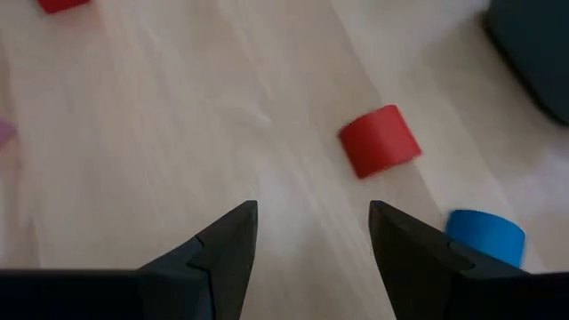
**Question:** how far sideways is the small red block located at (380,145) from the tool tip
Use inches. Return JSON. Count right as positive.
**Answer:** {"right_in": 1.4}

**Question:** Does the TCP fall short of the small red block located at (380,145) after 2.2 in along its heading? Return JSON.
**Answer:** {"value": false}

